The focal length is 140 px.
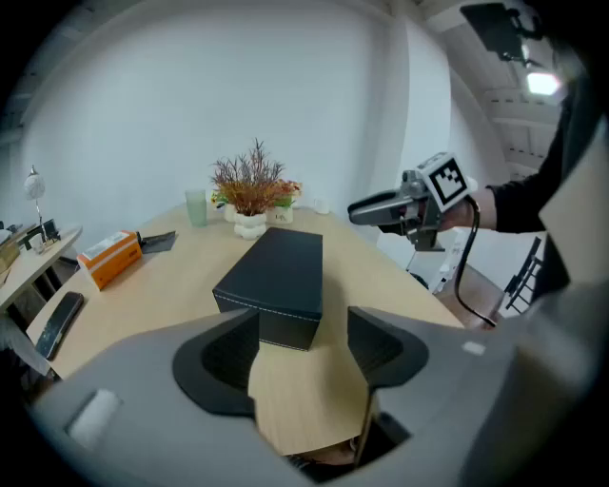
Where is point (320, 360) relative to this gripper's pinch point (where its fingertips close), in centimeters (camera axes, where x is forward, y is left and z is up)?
(5.6, -1.3, -11.3)

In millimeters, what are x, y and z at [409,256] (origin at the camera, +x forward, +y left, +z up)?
(1068, -892, -121)

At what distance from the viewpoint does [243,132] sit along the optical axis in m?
0.71

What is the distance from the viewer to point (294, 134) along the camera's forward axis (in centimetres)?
78.6

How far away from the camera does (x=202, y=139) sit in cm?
65.7

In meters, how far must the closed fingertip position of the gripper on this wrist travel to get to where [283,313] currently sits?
0.05

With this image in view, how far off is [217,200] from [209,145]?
1.696 ft

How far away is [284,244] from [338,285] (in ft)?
0.52

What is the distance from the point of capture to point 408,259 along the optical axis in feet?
3.55

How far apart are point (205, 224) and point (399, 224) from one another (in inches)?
24.80

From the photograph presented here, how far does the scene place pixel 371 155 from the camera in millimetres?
946

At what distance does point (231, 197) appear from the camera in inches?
14.89

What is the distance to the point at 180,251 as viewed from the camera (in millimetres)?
333

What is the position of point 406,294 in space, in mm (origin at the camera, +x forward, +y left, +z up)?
(305, -255, -131)

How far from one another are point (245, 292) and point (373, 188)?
3.732ft

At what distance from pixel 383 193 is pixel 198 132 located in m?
1.06

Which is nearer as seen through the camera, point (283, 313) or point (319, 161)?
point (283, 313)

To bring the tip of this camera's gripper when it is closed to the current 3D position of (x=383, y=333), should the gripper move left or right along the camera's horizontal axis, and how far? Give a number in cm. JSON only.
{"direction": "right", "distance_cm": 3.1}

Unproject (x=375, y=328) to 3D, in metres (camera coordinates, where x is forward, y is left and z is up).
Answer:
(0.065, -0.037, -0.046)

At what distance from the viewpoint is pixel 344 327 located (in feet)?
0.72

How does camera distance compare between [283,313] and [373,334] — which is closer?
[373,334]

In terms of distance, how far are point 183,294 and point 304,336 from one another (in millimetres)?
245

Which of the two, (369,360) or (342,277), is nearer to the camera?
(369,360)

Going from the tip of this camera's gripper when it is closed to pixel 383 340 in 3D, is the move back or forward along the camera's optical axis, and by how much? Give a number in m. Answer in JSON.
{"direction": "back", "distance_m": 0.051}

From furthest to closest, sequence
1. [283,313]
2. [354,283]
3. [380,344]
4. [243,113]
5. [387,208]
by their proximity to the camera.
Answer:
[243,113], [354,283], [387,208], [283,313], [380,344]

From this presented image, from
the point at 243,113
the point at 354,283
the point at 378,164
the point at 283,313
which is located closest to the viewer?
the point at 283,313

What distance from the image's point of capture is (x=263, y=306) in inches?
5.66
